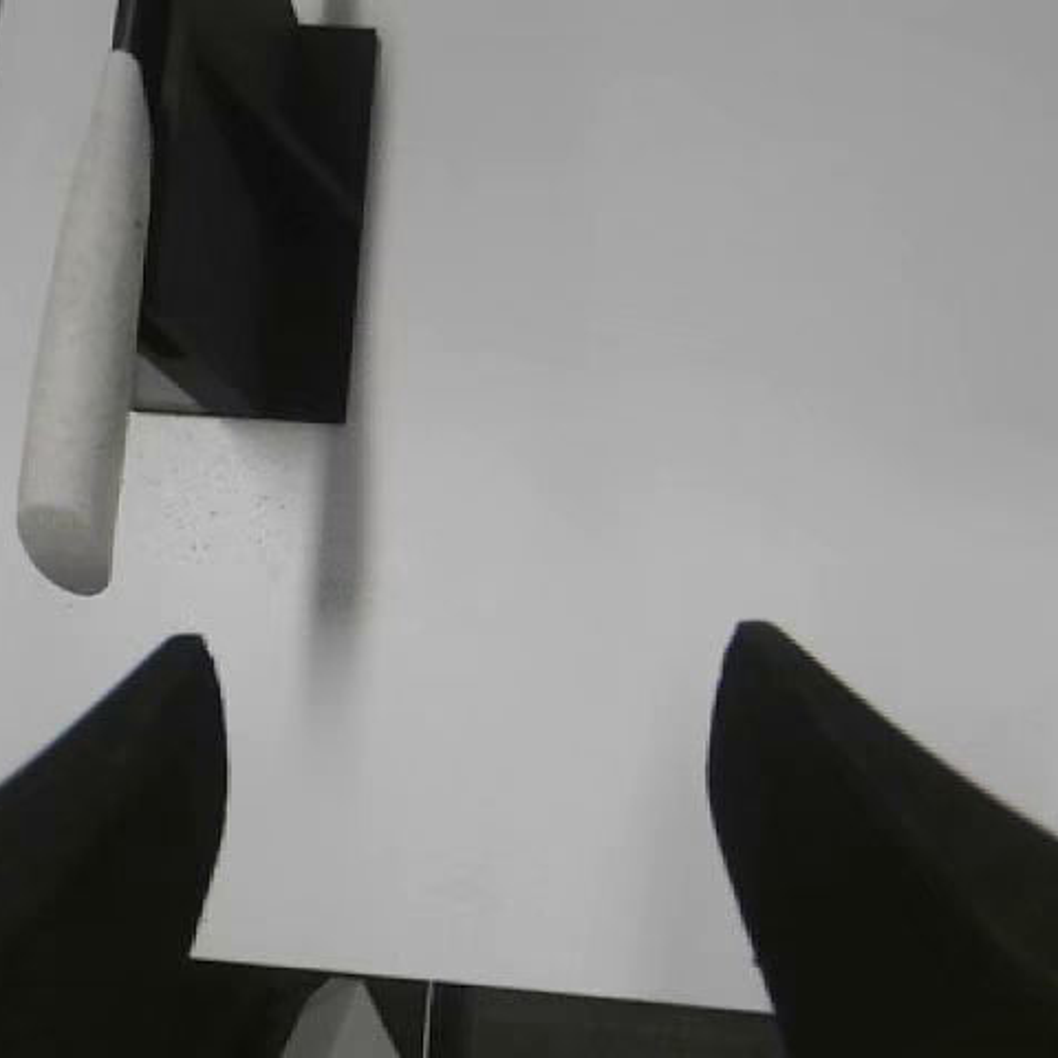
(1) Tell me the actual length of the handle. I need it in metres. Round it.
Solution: 0.13 m
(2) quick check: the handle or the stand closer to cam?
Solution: the handle
